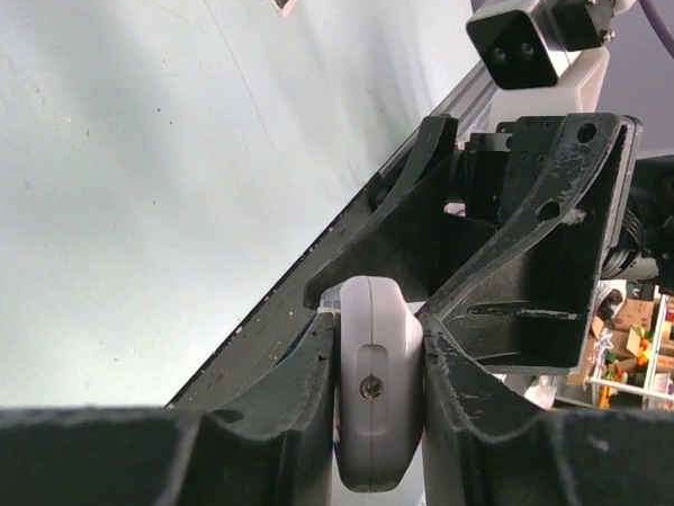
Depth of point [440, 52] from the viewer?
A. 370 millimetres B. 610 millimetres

B

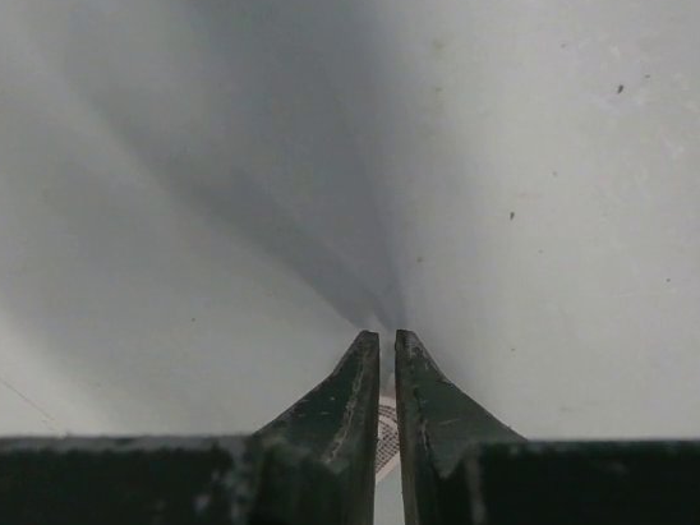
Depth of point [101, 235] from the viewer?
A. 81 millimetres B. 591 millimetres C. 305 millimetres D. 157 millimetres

D

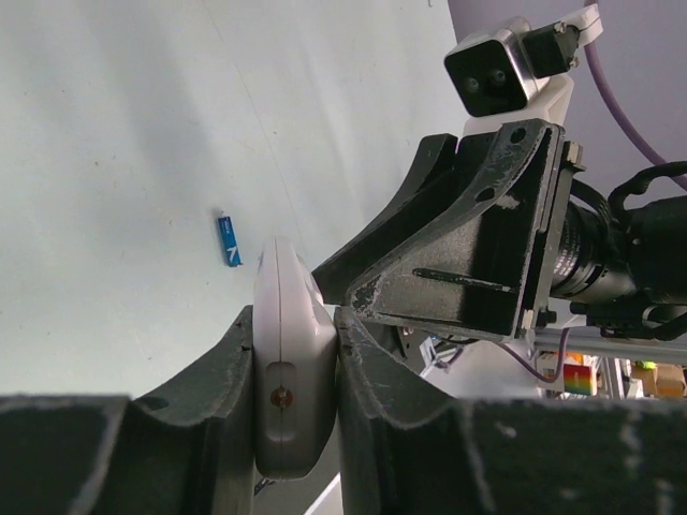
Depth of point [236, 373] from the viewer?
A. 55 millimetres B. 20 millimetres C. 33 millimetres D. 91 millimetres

D

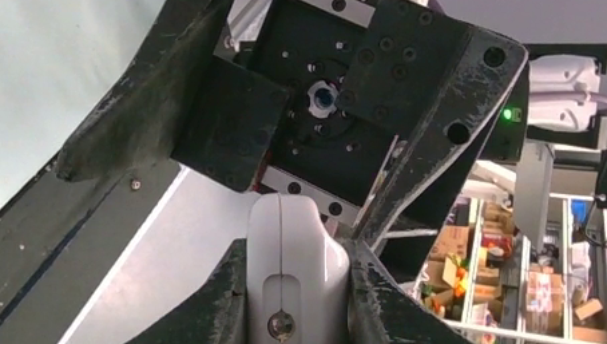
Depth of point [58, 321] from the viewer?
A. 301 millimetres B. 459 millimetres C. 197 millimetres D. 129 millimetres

B

